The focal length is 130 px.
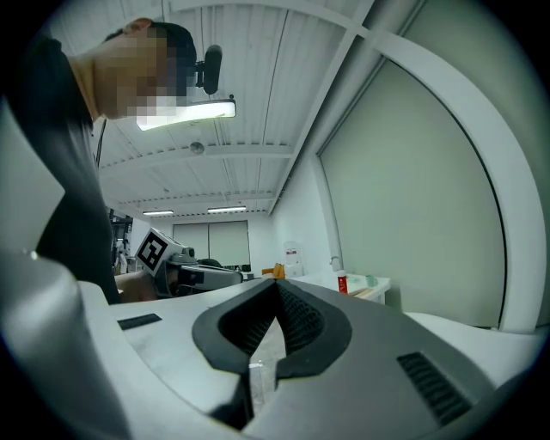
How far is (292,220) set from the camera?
290.0cm

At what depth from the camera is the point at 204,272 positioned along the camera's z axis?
17.1 cm

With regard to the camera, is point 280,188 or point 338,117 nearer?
point 338,117

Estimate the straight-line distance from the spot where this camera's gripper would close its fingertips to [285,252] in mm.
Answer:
2529

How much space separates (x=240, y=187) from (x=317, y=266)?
111.14 inches

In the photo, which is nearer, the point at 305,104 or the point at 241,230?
the point at 305,104

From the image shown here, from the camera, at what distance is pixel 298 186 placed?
7.987ft

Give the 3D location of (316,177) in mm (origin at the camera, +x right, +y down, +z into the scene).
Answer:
(612, -565, 1782)

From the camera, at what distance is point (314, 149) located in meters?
1.839

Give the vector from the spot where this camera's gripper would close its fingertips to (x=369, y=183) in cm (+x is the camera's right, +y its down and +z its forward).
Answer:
(93.6, -37.7, 97.9)

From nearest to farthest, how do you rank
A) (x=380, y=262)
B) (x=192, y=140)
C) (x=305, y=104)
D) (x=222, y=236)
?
(x=380, y=262), (x=305, y=104), (x=192, y=140), (x=222, y=236)

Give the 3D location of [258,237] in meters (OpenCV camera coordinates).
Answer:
(-0.590, 0.774, 4.666)

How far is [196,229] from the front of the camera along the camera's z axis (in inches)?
180.10

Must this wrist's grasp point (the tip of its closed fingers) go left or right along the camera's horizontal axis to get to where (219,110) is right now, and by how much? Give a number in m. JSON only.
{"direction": "left", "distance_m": 0.563}

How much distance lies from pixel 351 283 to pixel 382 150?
1.239 metres

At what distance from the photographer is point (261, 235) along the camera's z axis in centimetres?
468.2

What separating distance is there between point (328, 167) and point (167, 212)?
4.665 metres

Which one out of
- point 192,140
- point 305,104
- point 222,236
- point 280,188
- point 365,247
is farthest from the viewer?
point 222,236

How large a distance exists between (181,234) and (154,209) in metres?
1.407

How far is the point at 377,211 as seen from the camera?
1.015 meters

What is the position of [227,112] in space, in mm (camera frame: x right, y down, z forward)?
(-497, -1104, 1106)

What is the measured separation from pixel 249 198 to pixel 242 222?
133.1cm

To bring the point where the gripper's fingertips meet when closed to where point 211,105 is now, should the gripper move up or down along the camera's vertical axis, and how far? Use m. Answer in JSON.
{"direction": "up", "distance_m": 1.169}

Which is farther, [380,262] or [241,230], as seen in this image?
[241,230]

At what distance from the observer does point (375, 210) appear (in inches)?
40.70

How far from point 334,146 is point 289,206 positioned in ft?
5.798

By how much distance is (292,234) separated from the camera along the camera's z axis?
2.952 meters
